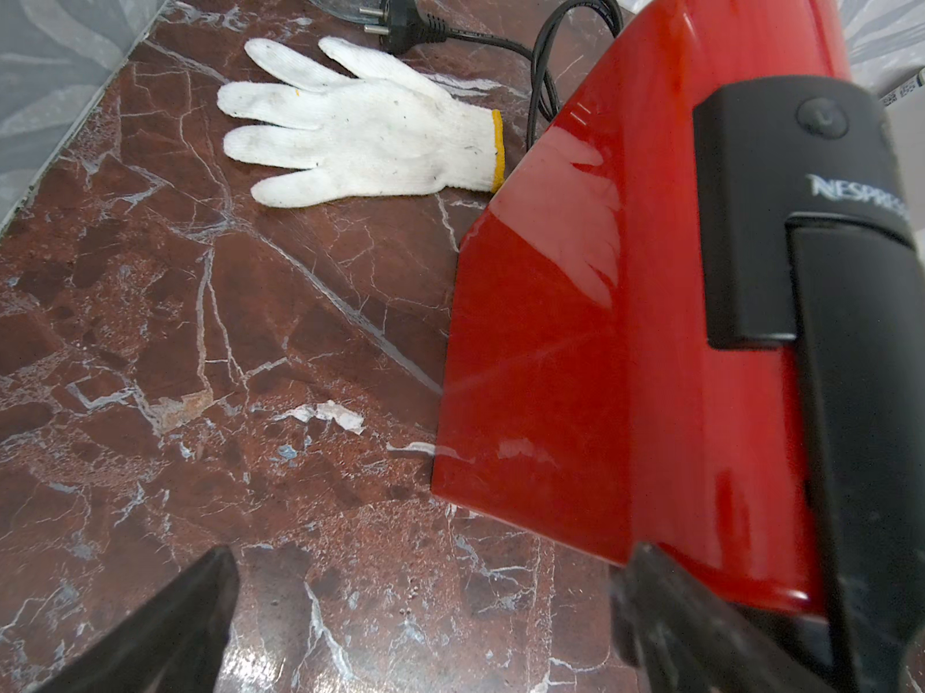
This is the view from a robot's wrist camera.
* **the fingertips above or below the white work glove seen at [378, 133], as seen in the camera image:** below
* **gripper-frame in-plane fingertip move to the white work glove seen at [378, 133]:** 4.0 centimetres to the left / 8.9 centimetres up
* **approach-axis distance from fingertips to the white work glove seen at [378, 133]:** 26.8 centimetres
